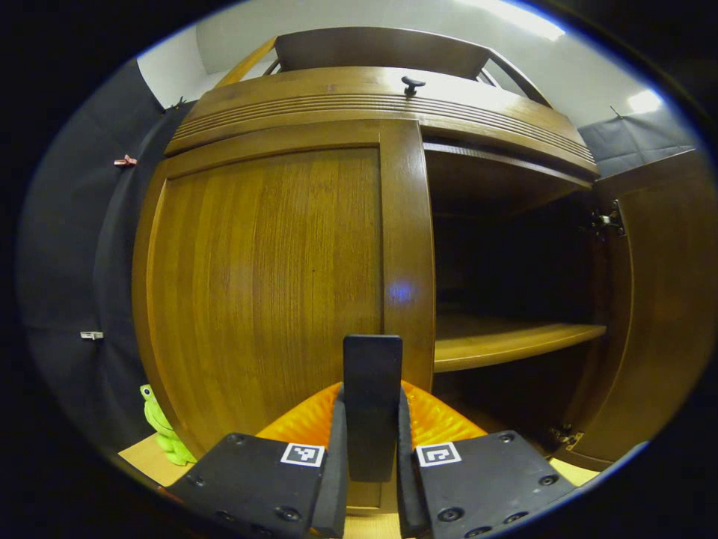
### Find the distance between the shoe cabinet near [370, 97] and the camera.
About 18.8 cm.

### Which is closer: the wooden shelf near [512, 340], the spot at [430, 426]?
The spot at [430, 426].

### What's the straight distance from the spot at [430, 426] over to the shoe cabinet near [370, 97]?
About 30.0 cm.

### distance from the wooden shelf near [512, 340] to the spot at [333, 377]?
About 18.9 cm.

